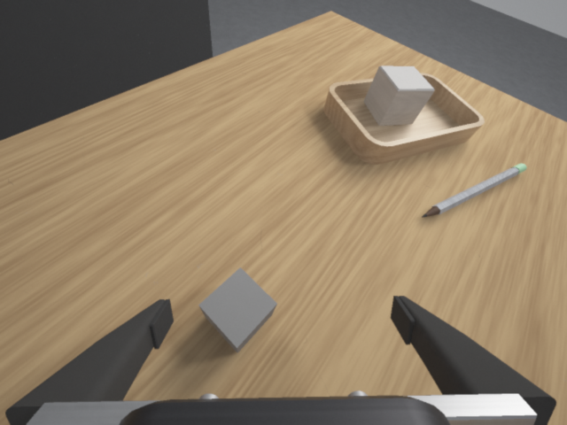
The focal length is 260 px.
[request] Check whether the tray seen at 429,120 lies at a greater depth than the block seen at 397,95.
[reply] Yes.
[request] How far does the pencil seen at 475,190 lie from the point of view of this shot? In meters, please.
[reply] About 0.210 m.
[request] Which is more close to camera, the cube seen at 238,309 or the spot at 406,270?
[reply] The cube seen at 238,309.
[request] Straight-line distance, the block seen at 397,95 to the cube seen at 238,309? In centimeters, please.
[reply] About 21.3 cm.
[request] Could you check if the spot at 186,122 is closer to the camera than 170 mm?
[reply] No.
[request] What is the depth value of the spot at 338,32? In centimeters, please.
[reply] About 35.9 cm.
